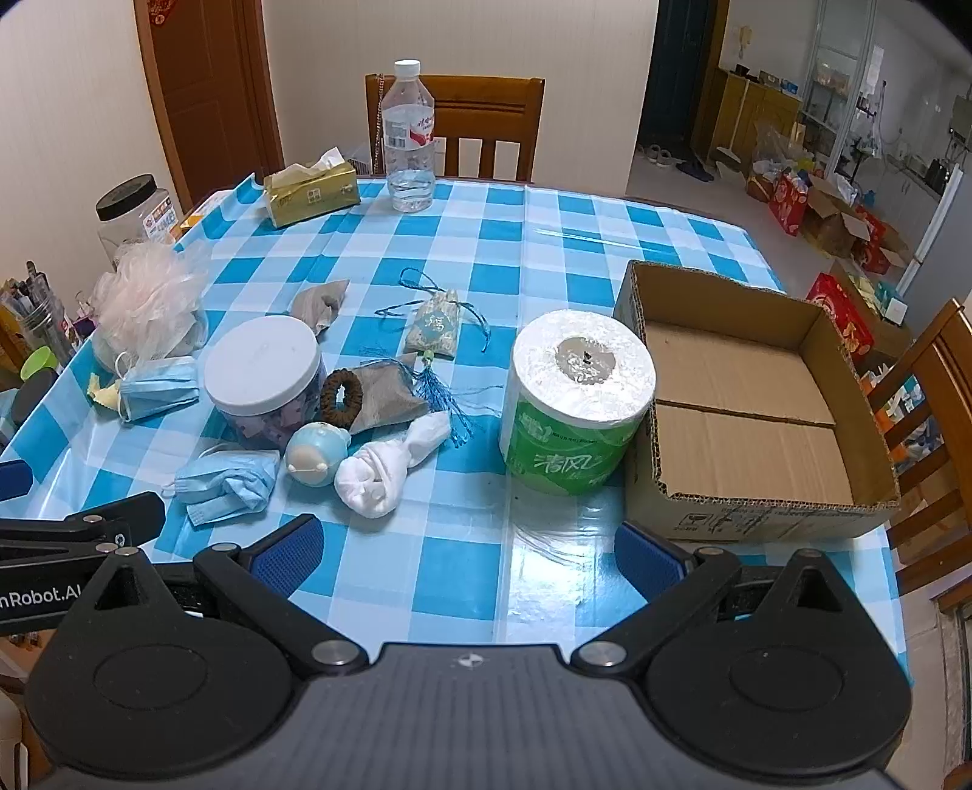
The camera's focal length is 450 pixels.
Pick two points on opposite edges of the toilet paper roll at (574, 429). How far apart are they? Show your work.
True size ~ 13.2 cm
Edges: (565, 493), (592, 313)
Apparent size = sqrt((592 - 565)**2 + (493 - 313)**2) = 182 px
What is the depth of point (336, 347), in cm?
42.1
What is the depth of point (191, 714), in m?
0.041
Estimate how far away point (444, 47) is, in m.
1.473
